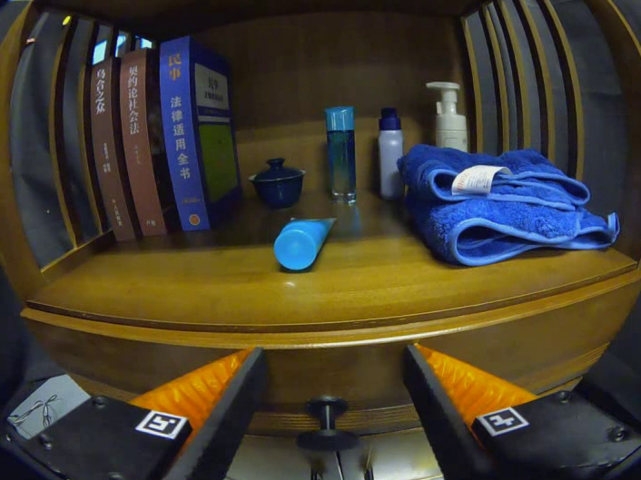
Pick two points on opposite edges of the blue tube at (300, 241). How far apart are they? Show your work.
True span ≈ 3.4 cm
Opposite edges: (280, 232), (321, 250)
Apparent span = √((321 − 280)² + (250 − 232)²) = 45 px
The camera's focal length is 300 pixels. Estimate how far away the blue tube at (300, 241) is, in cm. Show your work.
Distance = focal length × true span ÷ apparent span = 300 × 3.4 ÷ 45 = 22.7 cm
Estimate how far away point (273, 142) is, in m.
0.471
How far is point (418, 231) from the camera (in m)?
0.289
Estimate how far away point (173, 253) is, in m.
0.270
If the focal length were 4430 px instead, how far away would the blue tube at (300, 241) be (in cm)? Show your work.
Distance = focal length × true span ÷ apparent span = 4430 × 3.4 ÷ 45 = 334.7 cm
